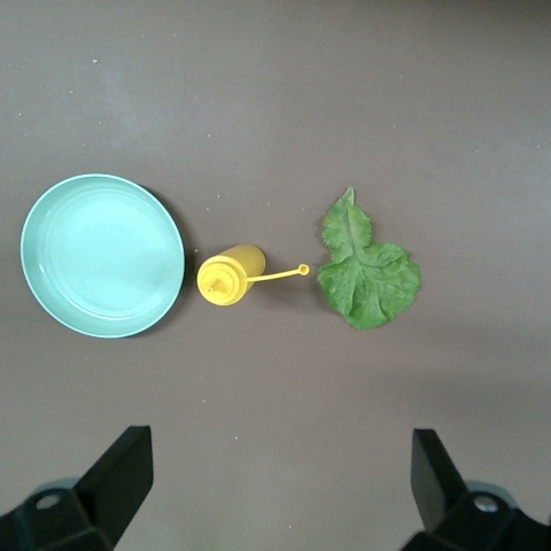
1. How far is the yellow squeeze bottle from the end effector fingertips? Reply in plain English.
About 0.255 meters.
